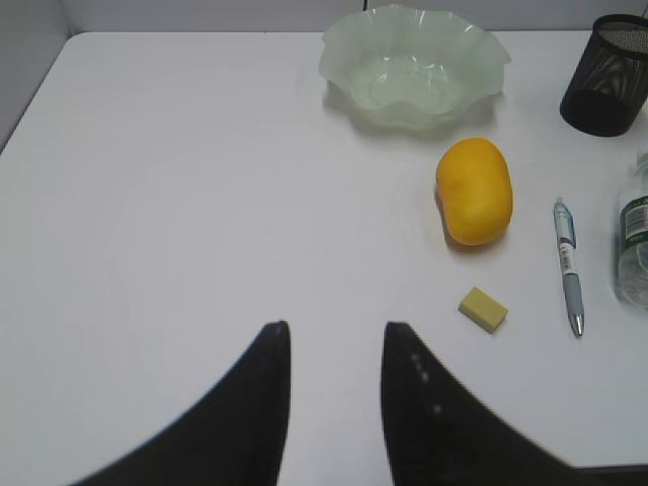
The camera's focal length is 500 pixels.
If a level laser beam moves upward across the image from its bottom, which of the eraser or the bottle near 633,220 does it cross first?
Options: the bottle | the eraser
the eraser
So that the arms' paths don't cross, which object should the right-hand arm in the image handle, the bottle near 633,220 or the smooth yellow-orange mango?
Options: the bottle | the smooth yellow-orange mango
the bottle
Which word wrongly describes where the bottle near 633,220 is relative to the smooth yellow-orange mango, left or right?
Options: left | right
left
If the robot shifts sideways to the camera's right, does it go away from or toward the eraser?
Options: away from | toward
toward
